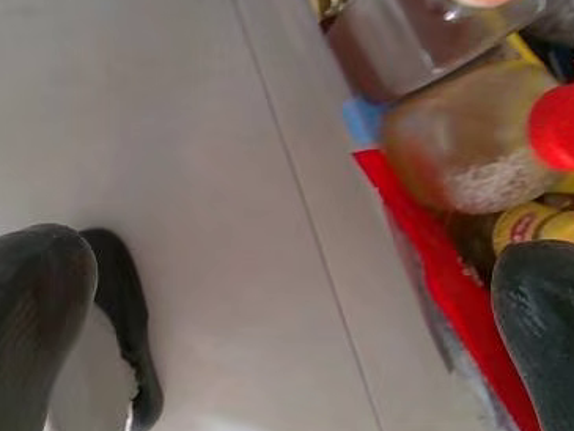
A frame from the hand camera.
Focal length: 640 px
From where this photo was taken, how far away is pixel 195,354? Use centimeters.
Roughly 63.4 centimeters
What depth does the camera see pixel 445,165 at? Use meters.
Roughly 0.336 meters
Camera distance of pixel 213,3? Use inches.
Roughly 24.6 inches
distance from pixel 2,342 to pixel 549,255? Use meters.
Roughly 0.072 meters
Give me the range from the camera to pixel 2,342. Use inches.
Roughly 2.6 inches
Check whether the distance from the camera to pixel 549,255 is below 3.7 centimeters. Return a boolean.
False
